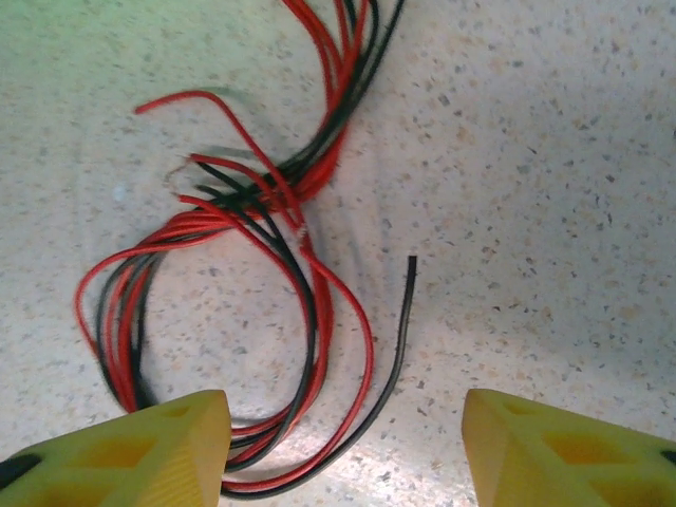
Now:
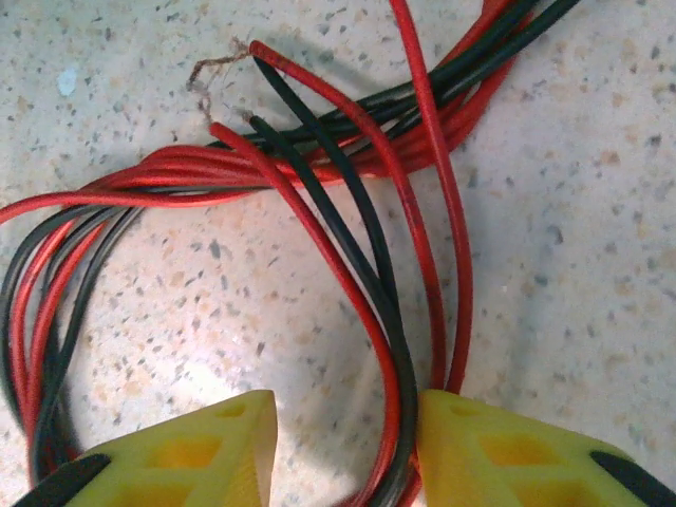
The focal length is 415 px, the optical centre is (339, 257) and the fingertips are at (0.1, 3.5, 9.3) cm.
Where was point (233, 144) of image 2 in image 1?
[204, 206]
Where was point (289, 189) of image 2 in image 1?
[241, 226]
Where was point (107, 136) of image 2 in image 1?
[144, 219]
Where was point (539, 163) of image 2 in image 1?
[371, 186]
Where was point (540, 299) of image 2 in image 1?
[386, 260]
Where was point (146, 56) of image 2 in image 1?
[160, 170]
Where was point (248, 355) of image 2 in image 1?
[239, 329]
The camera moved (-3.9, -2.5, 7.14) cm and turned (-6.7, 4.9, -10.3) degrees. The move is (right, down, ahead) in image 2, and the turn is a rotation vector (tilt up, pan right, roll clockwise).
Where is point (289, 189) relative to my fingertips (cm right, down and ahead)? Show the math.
Match in image 1: (241, 226)
Lens distortion: small
Without the rotation = (241, 226) rotated by (6.7, -4.9, 10.3) degrees = (213, 154)
Disparity in x = 213 - 289 = -76 px
Pixels from centre = 213 - 339 = -126 px
Depth = (focal length * move right - pixels from centre * move ahead) / disparity = (415 * (-3.9) - (-126) * 7.14) / (-76) = (-1618.5 - (-899.64)) / (-76) = -718.86 / (-76) = 9.5 cm
Right of the camera = (x - centre x) * depth / focal length = (289 - 339) * 9.5 / 415 = -1.1 cm
Down from the camera = (y - centre y) * depth / focal length = (189 - 257) * 9.5 / 415 = -1.6 cm
From the fingertips = (right, down, depth) - fingertips = (-1.1, -1.6, 9.5) - (0.1, 3.5, 9.3) = (-1.2, -5.1, 0.2) cm
If I closed now, would that point be between the fingertips? no
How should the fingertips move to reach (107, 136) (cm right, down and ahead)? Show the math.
Match in image 1: (144, 219)
Lens distortion: small, but there's too little parallax to triangulate reliably
Depth ≈ 12.1 cm
Right of the camera ≈ -6.9 cm
Down from the camera ≈ -3.6 cm
From the fingertips = (right, down, depth) - fingertips = (-6.9, -3.6, 12.1) - (0.1, 3.5, 9.3) = (-7.0, -7.1, 2.8) cm
If I closed now, would that point be between the fingertips? no
